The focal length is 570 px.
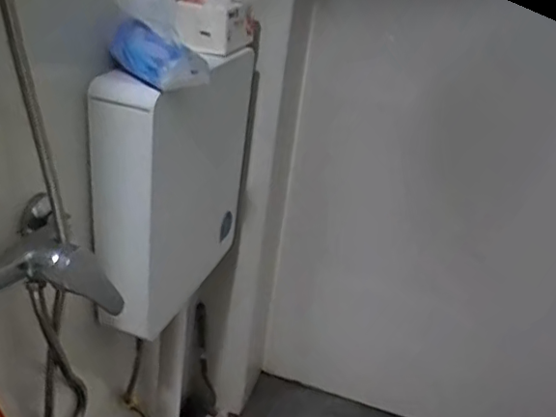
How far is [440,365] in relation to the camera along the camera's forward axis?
1600mm

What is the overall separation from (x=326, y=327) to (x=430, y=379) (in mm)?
338

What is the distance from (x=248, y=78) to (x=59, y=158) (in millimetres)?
389

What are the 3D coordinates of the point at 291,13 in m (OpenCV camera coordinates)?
(0.026, -0.355, 1.047)

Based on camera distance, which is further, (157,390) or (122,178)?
(157,390)

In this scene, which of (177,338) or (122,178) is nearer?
(122,178)

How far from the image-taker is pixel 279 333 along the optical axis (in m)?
1.572

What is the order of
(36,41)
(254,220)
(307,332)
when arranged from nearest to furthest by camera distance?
(36,41), (254,220), (307,332)

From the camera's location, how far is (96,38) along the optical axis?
744 millimetres

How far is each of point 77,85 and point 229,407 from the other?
101.1 centimetres

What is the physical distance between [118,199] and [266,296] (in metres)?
0.706

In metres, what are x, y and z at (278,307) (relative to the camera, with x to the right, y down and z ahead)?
(0.001, 0.265, 1.536)

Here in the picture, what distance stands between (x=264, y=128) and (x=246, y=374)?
0.671m

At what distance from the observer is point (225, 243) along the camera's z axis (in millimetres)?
1140

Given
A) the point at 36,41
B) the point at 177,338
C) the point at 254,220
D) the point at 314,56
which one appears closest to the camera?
the point at 36,41

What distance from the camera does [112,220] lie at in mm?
808

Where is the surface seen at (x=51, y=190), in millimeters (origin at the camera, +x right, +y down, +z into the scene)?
(-243, -19, 616)

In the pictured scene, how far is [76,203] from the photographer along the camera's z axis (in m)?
0.798

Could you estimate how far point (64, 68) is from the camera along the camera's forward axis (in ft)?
2.386

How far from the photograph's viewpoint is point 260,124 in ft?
3.783

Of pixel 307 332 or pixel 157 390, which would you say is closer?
pixel 157 390

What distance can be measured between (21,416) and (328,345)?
0.935m

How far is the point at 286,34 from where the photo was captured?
1057mm
